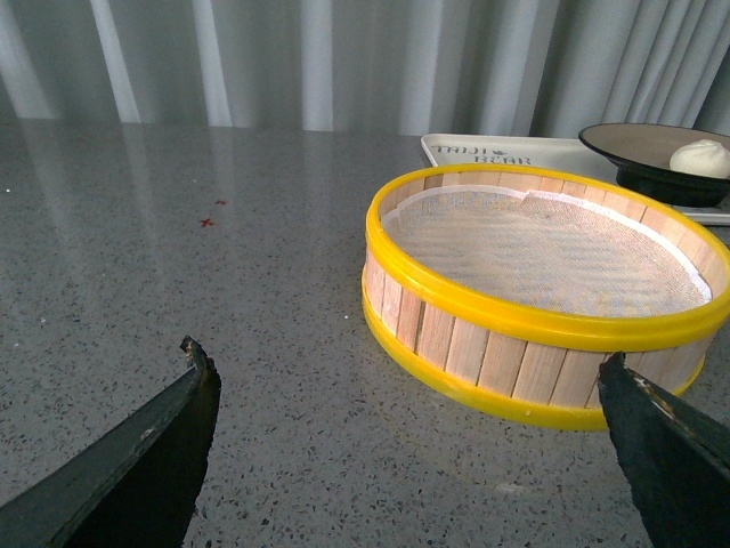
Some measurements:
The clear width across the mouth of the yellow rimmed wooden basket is 0.216 meters.
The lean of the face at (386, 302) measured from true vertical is 2°.
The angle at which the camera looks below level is 31°.
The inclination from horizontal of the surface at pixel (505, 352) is 88°.
